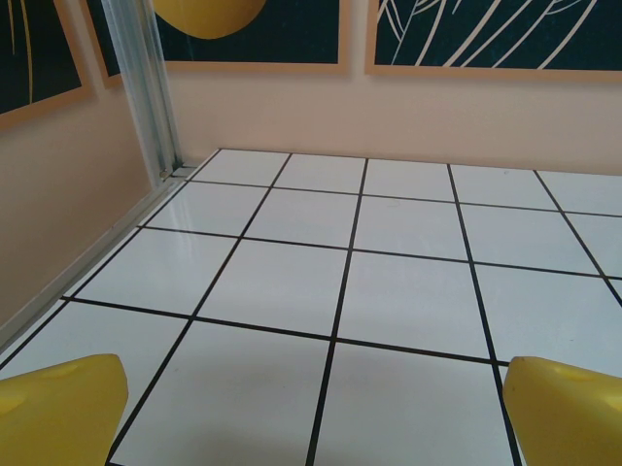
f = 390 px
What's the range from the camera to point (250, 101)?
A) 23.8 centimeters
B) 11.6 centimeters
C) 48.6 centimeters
C
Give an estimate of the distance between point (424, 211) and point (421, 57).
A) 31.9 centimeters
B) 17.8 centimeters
B
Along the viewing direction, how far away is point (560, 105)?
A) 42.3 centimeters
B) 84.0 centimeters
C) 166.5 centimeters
A
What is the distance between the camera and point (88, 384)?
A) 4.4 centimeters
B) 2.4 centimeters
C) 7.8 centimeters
C
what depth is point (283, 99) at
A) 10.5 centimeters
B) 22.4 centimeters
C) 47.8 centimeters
C
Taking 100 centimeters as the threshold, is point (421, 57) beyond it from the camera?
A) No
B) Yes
A
